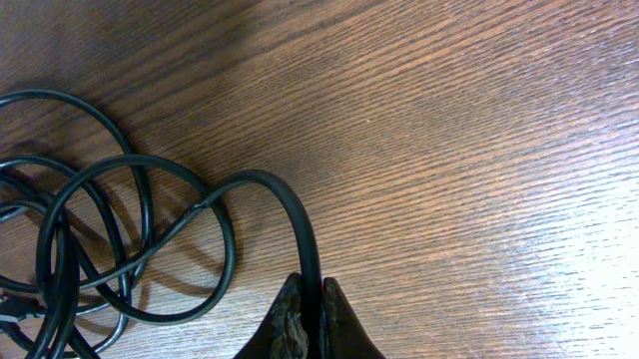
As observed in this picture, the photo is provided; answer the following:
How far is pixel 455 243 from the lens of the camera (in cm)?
13.1

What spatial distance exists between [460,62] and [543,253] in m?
0.079

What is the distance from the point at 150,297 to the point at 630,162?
23.4 centimetres

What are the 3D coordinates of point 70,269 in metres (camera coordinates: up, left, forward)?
(-0.045, 0.120, 0.157)

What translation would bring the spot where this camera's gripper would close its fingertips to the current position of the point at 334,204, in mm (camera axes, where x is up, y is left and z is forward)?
(23, -8, 51)

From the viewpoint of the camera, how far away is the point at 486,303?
0.431 ft

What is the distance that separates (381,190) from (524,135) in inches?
2.23

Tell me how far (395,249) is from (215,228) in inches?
3.60

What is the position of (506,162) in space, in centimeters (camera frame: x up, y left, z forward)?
(0.6, -7.1, 12.1)

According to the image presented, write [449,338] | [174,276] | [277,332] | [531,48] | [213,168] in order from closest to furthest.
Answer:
[277,332] < [531,48] < [449,338] < [213,168] < [174,276]

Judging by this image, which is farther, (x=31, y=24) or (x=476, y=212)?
(x=31, y=24)

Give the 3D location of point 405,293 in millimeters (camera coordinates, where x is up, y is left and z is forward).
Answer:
(-51, -39, 141)

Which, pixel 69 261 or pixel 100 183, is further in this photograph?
pixel 100 183

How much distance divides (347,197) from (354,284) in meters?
0.041

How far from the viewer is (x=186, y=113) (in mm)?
163

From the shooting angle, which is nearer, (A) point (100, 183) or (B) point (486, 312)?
(B) point (486, 312)

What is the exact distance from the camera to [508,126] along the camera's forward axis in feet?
0.390

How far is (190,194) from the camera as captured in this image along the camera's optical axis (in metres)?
0.170

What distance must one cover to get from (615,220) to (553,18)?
0.242 ft

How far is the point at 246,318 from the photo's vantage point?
6.75 inches

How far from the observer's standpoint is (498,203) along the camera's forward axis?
0.407 feet

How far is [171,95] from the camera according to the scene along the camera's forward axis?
6.45 inches

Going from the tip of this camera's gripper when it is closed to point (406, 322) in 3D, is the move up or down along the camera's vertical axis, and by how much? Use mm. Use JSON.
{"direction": "down", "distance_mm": 29}

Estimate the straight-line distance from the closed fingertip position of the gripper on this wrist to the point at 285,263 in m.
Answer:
0.066

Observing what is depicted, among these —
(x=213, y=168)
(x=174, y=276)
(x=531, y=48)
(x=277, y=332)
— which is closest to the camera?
(x=277, y=332)

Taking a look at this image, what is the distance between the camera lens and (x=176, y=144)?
0.168 m

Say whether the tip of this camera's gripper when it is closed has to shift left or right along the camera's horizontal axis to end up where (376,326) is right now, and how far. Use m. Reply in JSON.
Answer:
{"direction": "right", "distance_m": 0.028}
